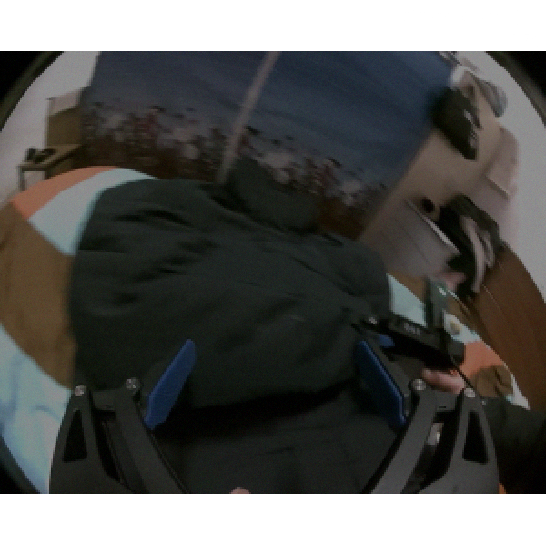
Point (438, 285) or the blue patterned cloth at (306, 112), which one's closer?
Point (438, 285)
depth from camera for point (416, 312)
About 0.478 m
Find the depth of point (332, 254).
About 0.363 m
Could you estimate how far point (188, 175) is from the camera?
About 0.707 m
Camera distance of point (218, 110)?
About 0.532 m
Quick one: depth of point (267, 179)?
About 0.353 m
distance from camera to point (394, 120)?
About 0.593 m
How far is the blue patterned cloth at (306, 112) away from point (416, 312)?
About 0.755 m
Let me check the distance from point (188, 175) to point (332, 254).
About 0.670 m
